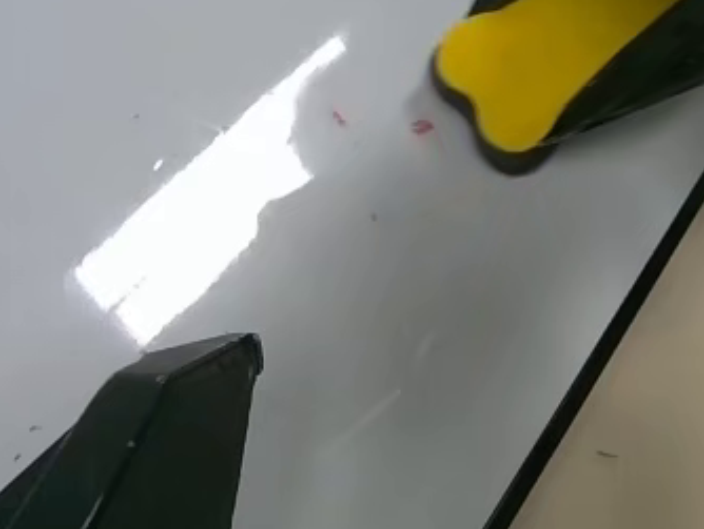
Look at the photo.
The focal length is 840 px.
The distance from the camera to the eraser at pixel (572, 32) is 16.9cm.
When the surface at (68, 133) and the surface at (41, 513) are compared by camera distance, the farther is the surface at (68, 133).
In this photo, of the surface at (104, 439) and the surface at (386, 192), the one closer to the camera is the surface at (104, 439).
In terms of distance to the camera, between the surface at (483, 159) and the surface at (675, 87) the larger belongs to the surface at (483, 159).
